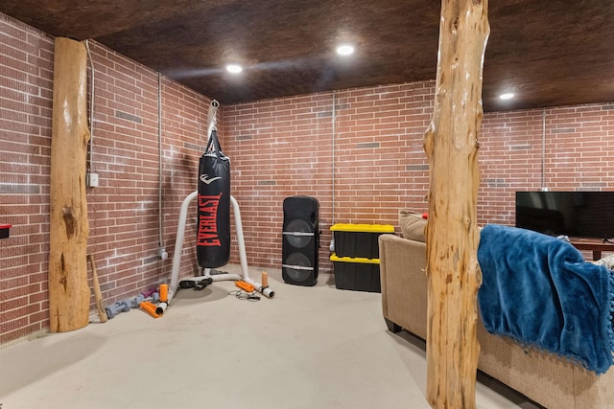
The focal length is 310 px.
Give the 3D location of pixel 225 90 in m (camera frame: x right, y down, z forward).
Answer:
(-1.05, -1.48, 4.04)

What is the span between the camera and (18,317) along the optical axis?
222 cm

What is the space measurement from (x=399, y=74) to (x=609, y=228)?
3.17 metres

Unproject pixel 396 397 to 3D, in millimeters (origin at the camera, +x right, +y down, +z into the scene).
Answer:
(471, 1012, 1630)

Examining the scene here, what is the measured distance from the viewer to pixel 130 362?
1.96m

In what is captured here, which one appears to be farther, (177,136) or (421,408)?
(177,136)

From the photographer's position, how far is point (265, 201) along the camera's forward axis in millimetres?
4441

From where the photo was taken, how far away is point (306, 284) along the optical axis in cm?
372

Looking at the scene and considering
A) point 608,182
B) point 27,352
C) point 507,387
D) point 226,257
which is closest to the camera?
point 507,387

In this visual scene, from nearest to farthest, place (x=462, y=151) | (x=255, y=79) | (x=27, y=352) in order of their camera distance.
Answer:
(x=462, y=151) → (x=27, y=352) → (x=255, y=79)

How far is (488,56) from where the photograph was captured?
3.13m

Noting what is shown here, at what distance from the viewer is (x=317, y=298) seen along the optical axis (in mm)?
3273

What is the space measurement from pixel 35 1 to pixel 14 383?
2.32 meters

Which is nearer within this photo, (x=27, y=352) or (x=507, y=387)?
(x=507, y=387)

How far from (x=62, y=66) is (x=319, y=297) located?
9.92ft

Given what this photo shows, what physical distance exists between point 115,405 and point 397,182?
3.36 meters

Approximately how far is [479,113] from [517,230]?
2.11 feet

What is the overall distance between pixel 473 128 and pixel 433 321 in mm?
950

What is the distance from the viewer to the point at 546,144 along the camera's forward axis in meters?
4.79

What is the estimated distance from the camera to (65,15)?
214cm

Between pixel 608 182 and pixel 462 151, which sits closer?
pixel 462 151

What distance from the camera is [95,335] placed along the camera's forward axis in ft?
7.67

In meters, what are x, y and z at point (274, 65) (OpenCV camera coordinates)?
(-0.34, -1.47, 3.29)
